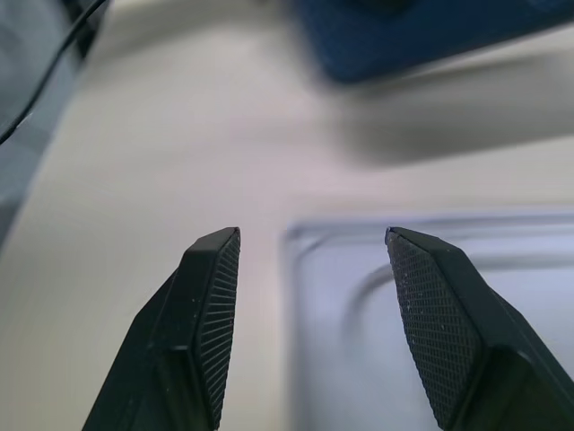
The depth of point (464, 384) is 6.2 cm.
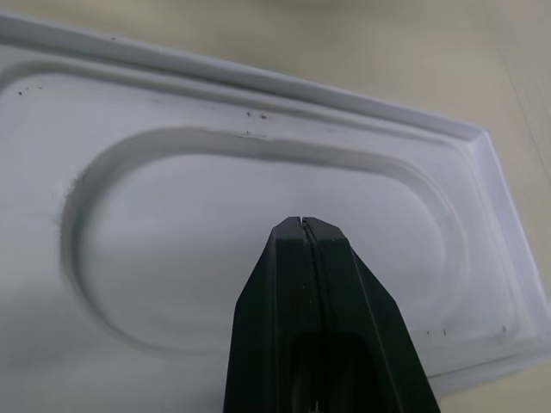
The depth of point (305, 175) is 11.7 cm.
